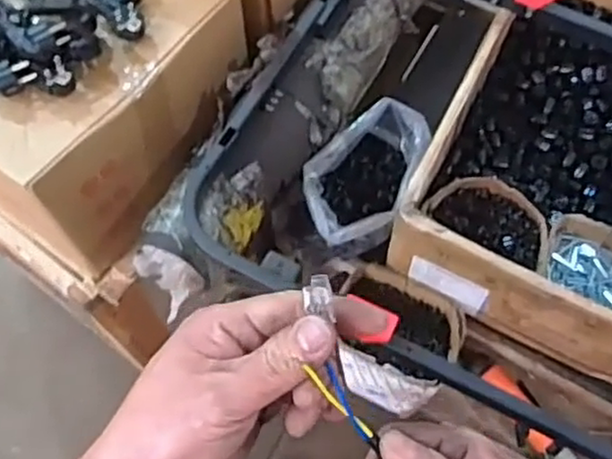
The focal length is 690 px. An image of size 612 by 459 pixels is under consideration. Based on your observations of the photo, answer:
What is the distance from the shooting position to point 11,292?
1.633 meters

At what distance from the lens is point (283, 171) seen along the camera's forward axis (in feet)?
2.776

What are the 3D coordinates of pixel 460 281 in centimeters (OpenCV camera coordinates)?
(19.0, 6.4, 84.0)

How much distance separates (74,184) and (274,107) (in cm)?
23.9

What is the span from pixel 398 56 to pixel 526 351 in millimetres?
547

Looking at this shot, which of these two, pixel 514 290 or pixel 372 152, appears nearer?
pixel 514 290

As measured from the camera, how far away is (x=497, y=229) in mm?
885

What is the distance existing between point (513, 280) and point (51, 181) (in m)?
0.509

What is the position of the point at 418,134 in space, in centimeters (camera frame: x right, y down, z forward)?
(14.8, -12.5, 89.5)

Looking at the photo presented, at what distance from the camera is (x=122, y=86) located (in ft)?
2.538

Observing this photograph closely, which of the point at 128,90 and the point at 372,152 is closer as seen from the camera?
the point at 128,90

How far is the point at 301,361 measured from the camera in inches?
13.78

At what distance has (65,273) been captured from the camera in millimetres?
972

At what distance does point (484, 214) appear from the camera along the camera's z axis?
0.894 meters

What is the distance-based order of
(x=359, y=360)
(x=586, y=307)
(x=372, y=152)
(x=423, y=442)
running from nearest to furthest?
(x=423, y=442)
(x=586, y=307)
(x=359, y=360)
(x=372, y=152)

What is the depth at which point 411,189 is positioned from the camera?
792 millimetres

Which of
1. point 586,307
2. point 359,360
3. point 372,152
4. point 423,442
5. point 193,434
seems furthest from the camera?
point 372,152

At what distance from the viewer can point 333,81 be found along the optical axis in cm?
85.4

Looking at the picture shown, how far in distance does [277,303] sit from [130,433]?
0.319ft

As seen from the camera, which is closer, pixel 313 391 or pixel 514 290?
pixel 313 391

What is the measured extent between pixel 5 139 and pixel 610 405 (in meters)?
0.792

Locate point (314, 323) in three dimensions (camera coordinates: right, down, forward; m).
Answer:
(0.005, 0.048, 0.358)

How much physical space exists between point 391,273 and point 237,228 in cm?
22.7
